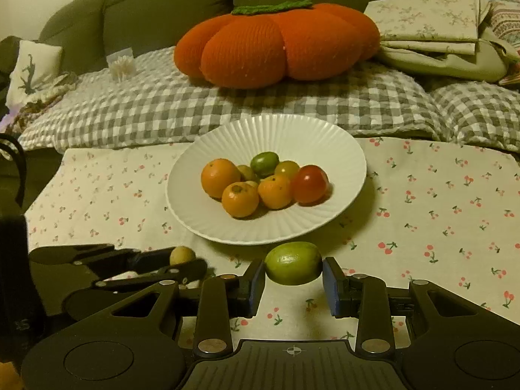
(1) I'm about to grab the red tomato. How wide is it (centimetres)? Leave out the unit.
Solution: 3.6
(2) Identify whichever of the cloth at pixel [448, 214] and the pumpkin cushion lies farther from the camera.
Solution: pumpkin cushion
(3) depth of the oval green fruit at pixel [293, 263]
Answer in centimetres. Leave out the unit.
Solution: 13.3
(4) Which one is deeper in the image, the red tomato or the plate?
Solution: plate
